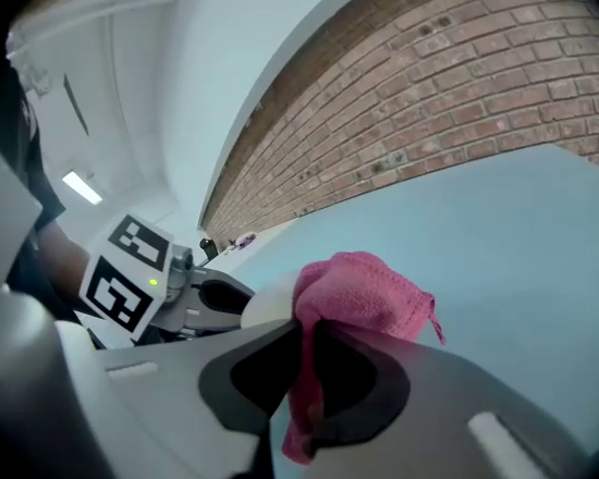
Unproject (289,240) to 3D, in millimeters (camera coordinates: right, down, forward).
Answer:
(-44, 2, 698)

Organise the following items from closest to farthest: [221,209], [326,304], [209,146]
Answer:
[326,304] → [209,146] → [221,209]

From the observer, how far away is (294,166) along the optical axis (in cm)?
83.8

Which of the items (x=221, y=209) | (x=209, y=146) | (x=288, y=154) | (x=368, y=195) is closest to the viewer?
(x=368, y=195)

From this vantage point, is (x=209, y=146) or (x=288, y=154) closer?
(x=288, y=154)

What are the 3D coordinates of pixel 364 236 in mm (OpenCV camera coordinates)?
(145, -6, 350)

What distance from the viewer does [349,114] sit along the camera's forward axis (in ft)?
1.687

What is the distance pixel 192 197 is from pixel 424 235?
2644mm

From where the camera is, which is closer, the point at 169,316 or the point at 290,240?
the point at 169,316

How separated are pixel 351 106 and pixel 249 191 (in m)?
1.000

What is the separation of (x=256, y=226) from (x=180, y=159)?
1326mm

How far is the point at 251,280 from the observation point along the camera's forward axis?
1.691 feet

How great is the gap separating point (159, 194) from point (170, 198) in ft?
0.924

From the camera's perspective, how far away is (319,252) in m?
0.416

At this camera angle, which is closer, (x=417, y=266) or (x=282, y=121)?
(x=417, y=266)

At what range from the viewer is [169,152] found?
182.4 centimetres

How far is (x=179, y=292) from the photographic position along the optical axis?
0.436 ft

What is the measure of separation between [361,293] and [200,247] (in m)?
3.875

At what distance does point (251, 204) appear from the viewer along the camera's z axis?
139.4 cm

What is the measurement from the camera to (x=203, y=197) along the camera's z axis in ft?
5.824

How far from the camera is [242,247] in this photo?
1237 millimetres

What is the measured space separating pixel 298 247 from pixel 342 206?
29.5cm

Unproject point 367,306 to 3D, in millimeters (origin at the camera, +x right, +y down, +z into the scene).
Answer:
(42, 42, 93)
